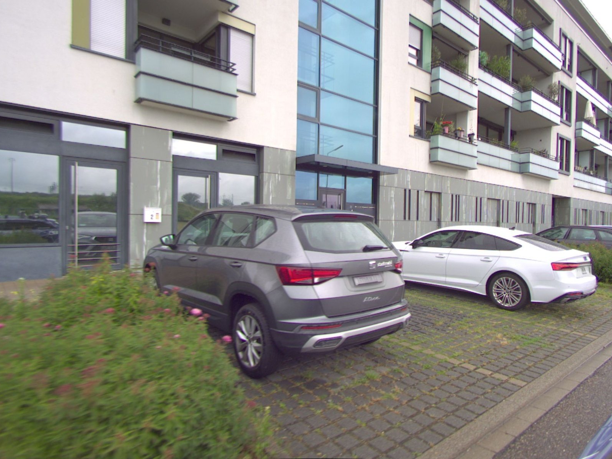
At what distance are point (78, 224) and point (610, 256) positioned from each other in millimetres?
12819

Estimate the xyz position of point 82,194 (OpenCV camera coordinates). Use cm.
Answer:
(-485, -73, 842)

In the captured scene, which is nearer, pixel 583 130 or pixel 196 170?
pixel 196 170

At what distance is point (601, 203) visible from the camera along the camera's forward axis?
32.6m

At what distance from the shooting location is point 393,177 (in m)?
14.5

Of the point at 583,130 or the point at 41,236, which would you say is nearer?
the point at 41,236

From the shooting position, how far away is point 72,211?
27.3 feet

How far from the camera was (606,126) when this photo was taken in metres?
35.1

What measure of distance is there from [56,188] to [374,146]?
10.2 meters

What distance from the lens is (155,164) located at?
9.11 m

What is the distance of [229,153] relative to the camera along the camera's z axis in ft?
34.9

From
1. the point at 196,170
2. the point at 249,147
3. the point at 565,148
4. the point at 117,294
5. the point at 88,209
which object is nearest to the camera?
the point at 117,294

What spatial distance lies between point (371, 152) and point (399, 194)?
1.96 meters

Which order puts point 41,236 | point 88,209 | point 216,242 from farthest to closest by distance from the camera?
point 88,209, point 41,236, point 216,242

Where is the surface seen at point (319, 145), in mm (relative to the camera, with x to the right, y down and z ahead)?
(470, -2650, 12485)

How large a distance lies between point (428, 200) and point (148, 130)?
11645 millimetres

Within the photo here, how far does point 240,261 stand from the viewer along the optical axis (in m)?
3.84

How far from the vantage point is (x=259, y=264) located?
355 cm

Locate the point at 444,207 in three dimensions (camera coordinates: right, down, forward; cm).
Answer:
(626, -97, 1689)

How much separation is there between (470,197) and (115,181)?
1564cm

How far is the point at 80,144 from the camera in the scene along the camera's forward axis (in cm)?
831

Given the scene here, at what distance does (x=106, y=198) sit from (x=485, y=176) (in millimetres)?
17392

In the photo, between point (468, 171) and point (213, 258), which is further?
point (468, 171)
